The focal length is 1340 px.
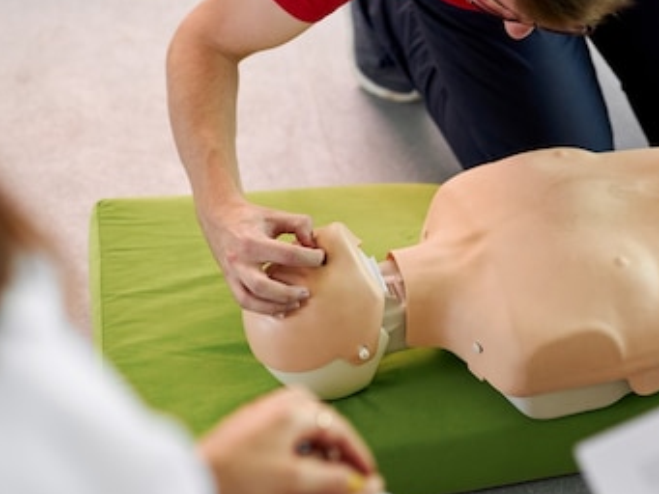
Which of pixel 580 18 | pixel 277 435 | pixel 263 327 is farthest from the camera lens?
pixel 263 327

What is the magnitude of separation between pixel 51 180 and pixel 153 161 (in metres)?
0.20

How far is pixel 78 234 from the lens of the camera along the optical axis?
2515 millimetres

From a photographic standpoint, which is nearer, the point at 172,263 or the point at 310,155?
the point at 172,263

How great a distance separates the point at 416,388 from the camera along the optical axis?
74.8 inches

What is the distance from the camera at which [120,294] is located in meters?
2.10

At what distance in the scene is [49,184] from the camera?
8.64 feet

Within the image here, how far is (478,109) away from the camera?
2.21 meters

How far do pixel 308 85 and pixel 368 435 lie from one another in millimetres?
1158

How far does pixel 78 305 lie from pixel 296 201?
42cm

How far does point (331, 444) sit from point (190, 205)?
1.19m

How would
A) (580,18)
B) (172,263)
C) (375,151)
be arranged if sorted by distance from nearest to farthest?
(580,18)
(172,263)
(375,151)

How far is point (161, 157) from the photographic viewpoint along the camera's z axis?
2677 millimetres

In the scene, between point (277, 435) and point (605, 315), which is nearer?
point (277, 435)

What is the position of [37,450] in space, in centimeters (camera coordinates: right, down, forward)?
(-15, 10, 70)

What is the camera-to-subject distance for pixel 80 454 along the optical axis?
713 mm

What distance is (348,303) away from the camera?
5.78 feet

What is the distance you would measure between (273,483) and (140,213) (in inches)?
48.9

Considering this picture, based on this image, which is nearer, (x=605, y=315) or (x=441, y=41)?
(x=605, y=315)

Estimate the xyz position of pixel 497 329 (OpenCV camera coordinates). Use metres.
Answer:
(0.22, 0.11, 1.75)

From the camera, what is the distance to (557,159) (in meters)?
1.88

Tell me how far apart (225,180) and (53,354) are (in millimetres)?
1151

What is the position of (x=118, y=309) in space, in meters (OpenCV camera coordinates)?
(-0.32, 0.09, 2.07)
